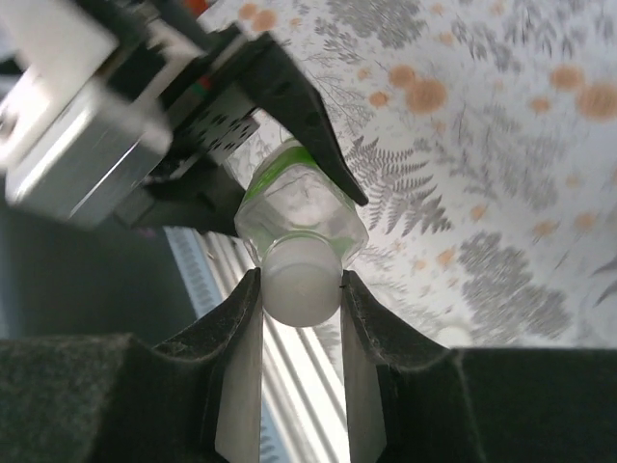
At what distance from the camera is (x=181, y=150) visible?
185 mm

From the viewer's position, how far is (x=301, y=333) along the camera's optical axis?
17.15 inches

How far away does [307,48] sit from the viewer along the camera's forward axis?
527 millimetres

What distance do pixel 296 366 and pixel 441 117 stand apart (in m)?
0.329

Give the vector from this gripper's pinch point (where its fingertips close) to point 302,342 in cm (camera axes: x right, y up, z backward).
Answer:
(-0.8, -11.0, -28.3)

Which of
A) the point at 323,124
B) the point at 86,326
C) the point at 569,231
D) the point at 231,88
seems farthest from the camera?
the point at 86,326

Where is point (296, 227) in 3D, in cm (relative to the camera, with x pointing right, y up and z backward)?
(-0.6, 0.1, -17.0)

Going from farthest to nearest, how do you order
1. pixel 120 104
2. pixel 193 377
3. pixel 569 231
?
pixel 569 231 → pixel 120 104 → pixel 193 377

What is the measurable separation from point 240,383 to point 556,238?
1.239 feet

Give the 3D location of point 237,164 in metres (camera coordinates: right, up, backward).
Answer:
(-0.100, 0.090, -0.523)

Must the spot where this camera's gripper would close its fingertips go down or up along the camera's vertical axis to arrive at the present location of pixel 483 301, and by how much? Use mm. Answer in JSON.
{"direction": "down", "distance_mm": 52}

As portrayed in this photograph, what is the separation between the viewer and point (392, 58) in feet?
1.560

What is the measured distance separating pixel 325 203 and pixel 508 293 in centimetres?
28.1

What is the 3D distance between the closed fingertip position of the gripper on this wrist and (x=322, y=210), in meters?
0.037

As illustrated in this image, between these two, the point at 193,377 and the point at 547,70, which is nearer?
the point at 193,377

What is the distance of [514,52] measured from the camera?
423mm

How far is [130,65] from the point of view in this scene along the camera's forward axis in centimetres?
9.5

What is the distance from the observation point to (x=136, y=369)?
1.67 inches

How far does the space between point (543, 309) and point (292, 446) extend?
0.293m

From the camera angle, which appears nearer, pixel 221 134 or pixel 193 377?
pixel 193 377

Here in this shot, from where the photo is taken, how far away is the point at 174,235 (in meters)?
0.533

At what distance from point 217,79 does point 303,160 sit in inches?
2.47

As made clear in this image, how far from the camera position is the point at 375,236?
1.411 ft

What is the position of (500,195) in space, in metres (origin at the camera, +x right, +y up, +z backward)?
(0.199, 0.036, -0.393)

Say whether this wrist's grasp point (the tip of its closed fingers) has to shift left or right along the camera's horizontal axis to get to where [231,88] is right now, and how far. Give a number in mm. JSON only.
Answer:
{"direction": "left", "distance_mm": 29}

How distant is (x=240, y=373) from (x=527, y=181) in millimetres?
391

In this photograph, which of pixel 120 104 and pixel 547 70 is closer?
pixel 120 104
